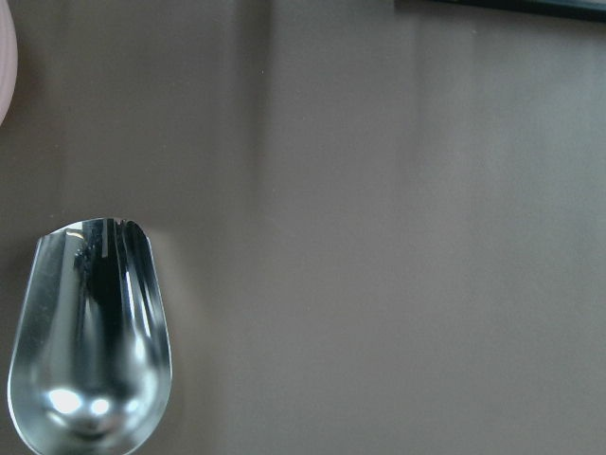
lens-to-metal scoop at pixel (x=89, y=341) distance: 269 millimeters
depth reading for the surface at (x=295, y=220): 299 millimeters
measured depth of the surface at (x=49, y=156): 290 millimeters
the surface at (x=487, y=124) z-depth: 302 millimeters
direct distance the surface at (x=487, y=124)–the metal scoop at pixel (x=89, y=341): 296 millimeters
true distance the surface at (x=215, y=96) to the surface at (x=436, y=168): 158 millimeters
